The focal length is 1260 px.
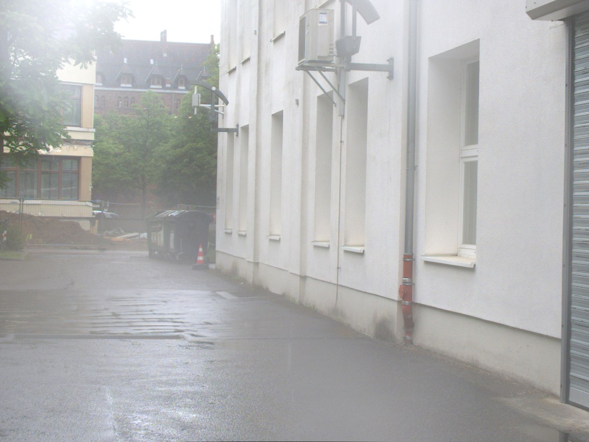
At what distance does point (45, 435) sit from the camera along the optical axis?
8734 millimetres

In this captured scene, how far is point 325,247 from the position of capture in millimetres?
19528

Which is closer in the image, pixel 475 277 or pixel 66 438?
pixel 66 438

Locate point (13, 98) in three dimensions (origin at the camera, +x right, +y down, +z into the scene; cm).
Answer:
(-866, -374, 3871)

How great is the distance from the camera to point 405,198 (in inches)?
594

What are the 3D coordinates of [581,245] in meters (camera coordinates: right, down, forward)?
(2.37, 0.20, 10.47)

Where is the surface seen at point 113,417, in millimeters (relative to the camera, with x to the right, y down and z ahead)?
(-1373, 1484, 9563)

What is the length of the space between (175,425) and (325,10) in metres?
11.7

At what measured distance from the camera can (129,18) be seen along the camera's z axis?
43735 mm

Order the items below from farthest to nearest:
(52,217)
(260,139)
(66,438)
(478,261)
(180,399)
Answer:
(52,217), (260,139), (478,261), (180,399), (66,438)

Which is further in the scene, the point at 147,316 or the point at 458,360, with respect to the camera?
the point at 147,316

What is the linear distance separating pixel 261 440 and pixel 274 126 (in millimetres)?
15809

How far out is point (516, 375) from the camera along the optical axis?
11.9 meters

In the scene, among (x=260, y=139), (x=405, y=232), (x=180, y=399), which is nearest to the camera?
(x=180, y=399)

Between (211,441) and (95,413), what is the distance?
1.35 meters

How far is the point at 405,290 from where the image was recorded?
15055 mm

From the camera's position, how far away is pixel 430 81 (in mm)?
14617

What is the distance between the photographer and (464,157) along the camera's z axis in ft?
47.5

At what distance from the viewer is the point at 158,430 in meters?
9.19

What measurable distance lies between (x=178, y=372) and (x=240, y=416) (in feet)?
8.62

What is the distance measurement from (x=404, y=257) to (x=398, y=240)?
34 cm

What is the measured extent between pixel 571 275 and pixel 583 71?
1692 mm

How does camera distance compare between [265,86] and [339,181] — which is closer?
[339,181]
